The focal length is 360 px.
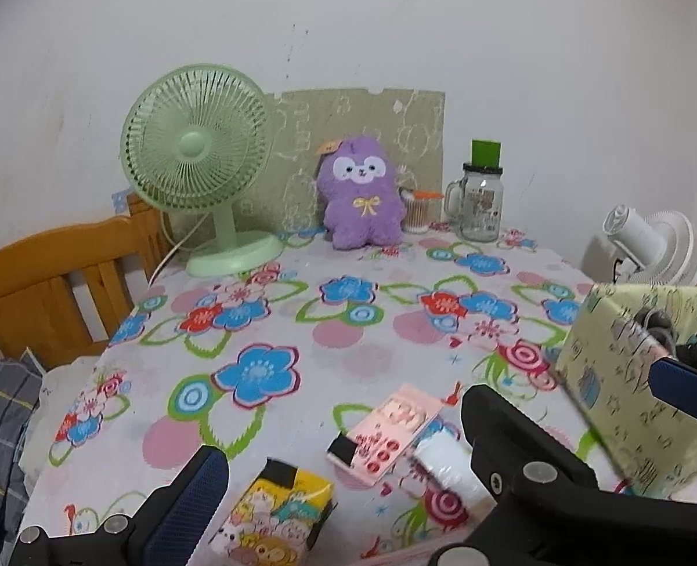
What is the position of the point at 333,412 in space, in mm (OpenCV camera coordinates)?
(-13, 101, 269)

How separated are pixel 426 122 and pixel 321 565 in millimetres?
719

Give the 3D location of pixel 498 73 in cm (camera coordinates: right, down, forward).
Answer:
(29.8, -46.1, 61.8)

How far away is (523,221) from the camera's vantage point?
768 millimetres

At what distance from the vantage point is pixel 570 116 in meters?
0.663

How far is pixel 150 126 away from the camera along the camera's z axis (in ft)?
1.288

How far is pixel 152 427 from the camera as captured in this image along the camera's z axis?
0.844ft

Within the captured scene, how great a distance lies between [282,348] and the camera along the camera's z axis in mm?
350

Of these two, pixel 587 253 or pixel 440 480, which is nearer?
pixel 440 480

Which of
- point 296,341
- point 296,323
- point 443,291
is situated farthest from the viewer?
point 443,291

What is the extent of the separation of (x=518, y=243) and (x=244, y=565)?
2.135 feet

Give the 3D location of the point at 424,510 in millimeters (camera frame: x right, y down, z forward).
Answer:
(46, 139, 184)

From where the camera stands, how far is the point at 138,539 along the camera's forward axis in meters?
0.056

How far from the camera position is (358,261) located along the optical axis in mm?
549

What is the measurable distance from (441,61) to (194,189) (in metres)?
0.524

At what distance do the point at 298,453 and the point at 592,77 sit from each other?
3.198 feet

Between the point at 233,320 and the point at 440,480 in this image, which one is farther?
the point at 233,320

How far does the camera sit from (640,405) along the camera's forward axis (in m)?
0.167

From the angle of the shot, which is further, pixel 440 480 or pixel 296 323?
pixel 296 323

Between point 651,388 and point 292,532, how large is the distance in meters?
0.197

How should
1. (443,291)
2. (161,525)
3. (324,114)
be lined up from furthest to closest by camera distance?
(324,114) → (443,291) → (161,525)

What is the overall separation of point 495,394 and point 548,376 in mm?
249

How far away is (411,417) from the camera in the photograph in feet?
0.808
